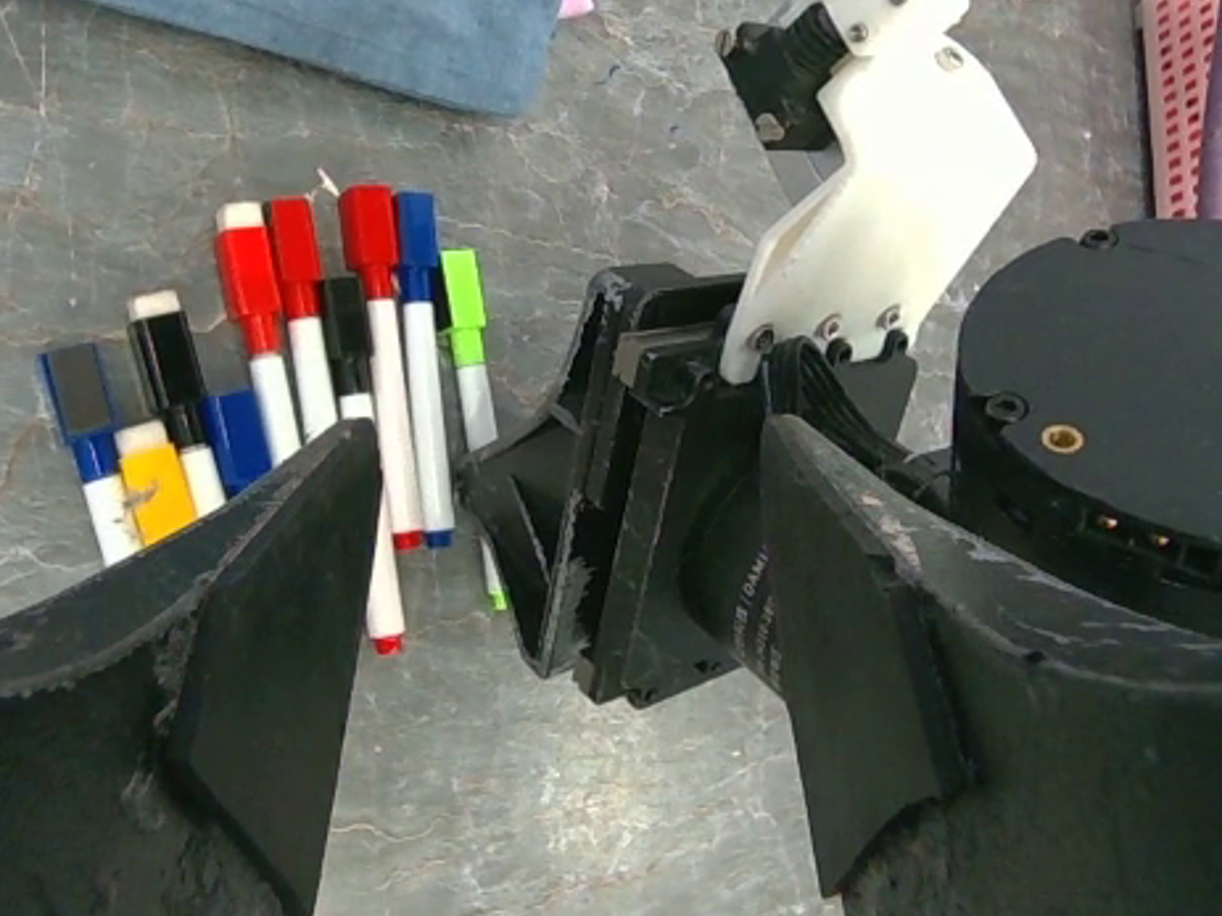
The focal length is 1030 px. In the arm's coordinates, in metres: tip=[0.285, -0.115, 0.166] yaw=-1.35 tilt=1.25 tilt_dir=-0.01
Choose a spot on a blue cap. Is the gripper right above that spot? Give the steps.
Blue cap: pixel (418, 217)
Spot straight below the gripper: (247, 528)
Error right in the picture ≈ 0.038 m
Error up in the picture ≈ 0.091 m
Picture right, in the arm's axes = (cos(yaw), sin(yaw)) = (cos(-1.35), sin(-1.35)) = (0.219, -0.976)
Picture up, in the arm's axes = (-sin(yaw), cos(yaw)) = (0.976, 0.219)
Move = error right · picture right + error up · picture up = 0.038 · (0.219, -0.976) + 0.091 · (0.976, 0.219) = (0.097, -0.017) m
New position = tip + move = (0.285, -0.115) + (0.097, -0.017) = (0.382, -0.132) m
Length of the move = √(0.097² + (-0.017)²) = 0.098 m
Lined up (within 0.02 m)? 0.098 ≥ 0.02, so no
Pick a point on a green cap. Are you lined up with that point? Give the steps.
Green cap: pixel (465, 296)
Spot straight below the gripper: (247, 528)
Error right in the picture ≈ 0.056 m
Error up in the picture ≈ 0.070 m
Picture right, in the arm's axes = (cos(yaw), sin(yaw)) = (cos(-1.35), sin(-1.35)) = (0.219, -0.976)
Picture up, in the arm's axes = (-sin(yaw), cos(yaw)) = (0.976, 0.219)
Move = error right · picture right + error up · picture up = 0.056 · (0.219, -0.976) + 0.070 · (0.976, 0.219) = (0.081, -0.039) m
New position = tip + move = (0.285, -0.115) + (0.081, -0.039) = (0.366, -0.154) m
Length of the move = √(0.081² + (-0.039)²) = 0.090 m
Lined up (within 0.02 m)? 0.090 ≥ 0.02, so no
